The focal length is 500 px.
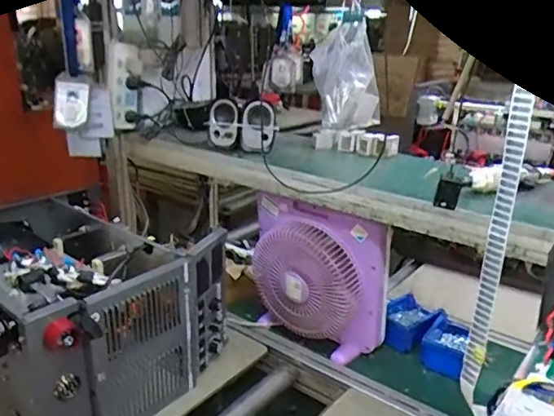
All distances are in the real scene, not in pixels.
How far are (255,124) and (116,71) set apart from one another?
344 mm

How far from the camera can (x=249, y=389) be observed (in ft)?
3.36

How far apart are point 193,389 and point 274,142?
543 mm

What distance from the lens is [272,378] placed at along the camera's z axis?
1061 mm

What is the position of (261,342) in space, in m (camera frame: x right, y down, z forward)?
(-0.037, 0.312, 1.168)

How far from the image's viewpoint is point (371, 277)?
1001 millimetres

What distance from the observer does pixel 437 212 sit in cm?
84.4

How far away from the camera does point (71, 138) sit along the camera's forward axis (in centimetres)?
108.6

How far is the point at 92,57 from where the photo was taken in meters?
1.01

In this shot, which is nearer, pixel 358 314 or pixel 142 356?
pixel 142 356

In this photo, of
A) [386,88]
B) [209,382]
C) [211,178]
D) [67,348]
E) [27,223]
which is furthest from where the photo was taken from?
[211,178]

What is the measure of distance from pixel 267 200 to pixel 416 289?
0.56 m

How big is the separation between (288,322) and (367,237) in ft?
1.01

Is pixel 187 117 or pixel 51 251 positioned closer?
pixel 51 251

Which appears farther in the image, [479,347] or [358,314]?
[358,314]

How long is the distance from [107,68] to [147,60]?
0.610 ft

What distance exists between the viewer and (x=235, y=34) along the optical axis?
1.44 metres

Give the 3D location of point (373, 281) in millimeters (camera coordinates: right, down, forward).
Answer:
(192, 145, 1004)

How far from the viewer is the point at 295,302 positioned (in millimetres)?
1061

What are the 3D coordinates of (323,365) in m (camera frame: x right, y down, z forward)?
(0.102, 0.348, 1.114)

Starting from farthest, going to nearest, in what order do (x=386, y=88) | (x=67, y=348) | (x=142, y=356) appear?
(x=386, y=88)
(x=142, y=356)
(x=67, y=348)

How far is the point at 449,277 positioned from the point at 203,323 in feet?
2.51

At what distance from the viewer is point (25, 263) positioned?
0.98 metres
